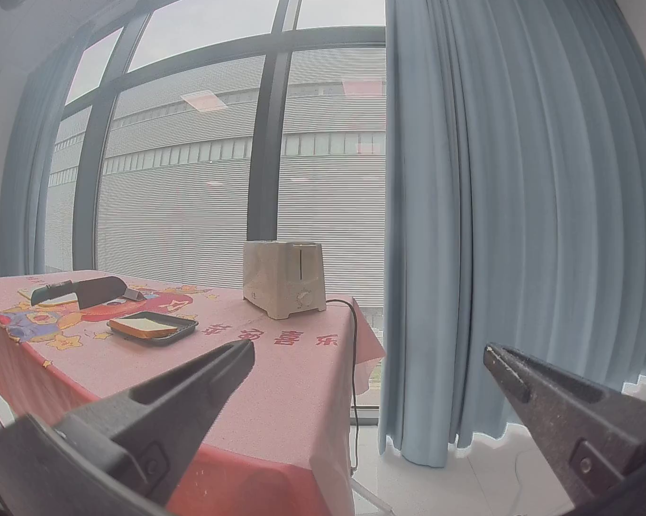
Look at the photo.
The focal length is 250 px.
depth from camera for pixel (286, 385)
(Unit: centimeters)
Approx. 27.7 centimeters.
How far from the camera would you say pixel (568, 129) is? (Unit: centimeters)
Approx. 61.7 centimeters.
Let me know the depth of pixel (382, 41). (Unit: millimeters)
Approx. 912 millimeters.
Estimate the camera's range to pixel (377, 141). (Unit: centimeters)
Approx. 98.2 centimeters.
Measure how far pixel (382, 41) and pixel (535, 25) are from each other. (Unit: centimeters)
Approx. 80.5 centimeters.
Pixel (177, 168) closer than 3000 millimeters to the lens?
Yes.
